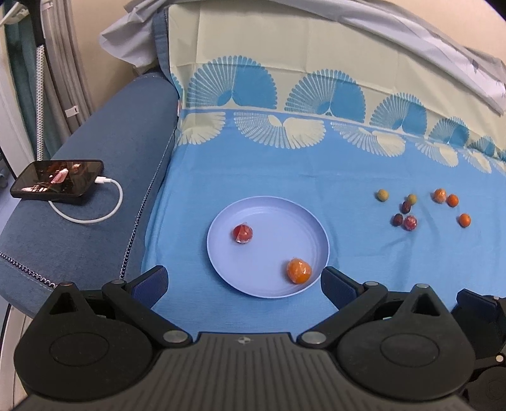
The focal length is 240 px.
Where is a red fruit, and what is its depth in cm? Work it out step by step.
Pixel: (243, 233)
Endpoints: (234, 228), (251, 239)
Size in the image = sqrt((251 - 234)**2 + (239 - 228)**2) = 20 px
Physical size ~ 3.3 cm
Depth = focal length * physical size / size in the image = 240 * 3.3 / 20 = 39.6 cm
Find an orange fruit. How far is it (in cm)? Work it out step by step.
Pixel: (299, 271)
Endpoints: (289, 261), (307, 280)
Size in the image = sqrt((307 - 289)**2 + (280 - 261)**2) = 26 px
Physical size ~ 3.9 cm
Depth = focal length * physical size / size in the image = 240 * 3.9 / 26 = 36.0 cm
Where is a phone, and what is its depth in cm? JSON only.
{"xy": [48, 180], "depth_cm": 24.2}
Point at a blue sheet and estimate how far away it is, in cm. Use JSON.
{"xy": [332, 177], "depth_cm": 52.5}
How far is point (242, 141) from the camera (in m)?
0.613
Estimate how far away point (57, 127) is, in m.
0.607
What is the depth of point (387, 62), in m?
0.546
